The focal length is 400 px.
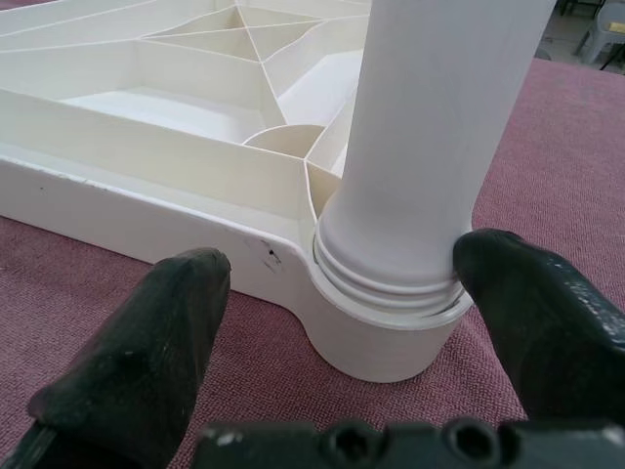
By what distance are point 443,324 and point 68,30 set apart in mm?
314

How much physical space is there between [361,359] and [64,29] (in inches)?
11.82

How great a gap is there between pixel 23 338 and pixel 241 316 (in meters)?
0.073

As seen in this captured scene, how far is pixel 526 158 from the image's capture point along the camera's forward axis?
0.973 feet

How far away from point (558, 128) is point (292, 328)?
331 millimetres

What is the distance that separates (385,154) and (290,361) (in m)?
0.082

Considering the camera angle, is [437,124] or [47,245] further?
[47,245]

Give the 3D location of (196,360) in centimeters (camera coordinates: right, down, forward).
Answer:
(-2.3, 2.6, 7.7)

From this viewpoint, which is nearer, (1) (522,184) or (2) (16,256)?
(2) (16,256)

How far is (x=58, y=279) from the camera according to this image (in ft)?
0.510

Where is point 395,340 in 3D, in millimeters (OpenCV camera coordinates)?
(23, 32, 113)

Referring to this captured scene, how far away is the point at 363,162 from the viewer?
0.099 metres

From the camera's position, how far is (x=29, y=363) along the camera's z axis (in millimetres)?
127

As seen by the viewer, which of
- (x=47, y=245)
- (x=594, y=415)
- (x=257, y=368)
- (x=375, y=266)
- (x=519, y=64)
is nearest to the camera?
(x=594, y=415)

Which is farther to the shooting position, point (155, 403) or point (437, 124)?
point (437, 124)

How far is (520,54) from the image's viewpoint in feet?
0.261

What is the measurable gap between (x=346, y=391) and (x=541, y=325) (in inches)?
3.05

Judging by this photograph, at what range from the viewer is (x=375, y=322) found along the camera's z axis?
0.109 m

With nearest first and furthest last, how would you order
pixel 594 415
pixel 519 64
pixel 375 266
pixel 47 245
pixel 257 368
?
pixel 594 415
pixel 519 64
pixel 375 266
pixel 257 368
pixel 47 245

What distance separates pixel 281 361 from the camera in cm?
13.8

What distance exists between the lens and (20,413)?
11.6 cm

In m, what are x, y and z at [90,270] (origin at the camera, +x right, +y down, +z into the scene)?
(-0.092, 0.017, 0.161)

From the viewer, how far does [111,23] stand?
1.003ft
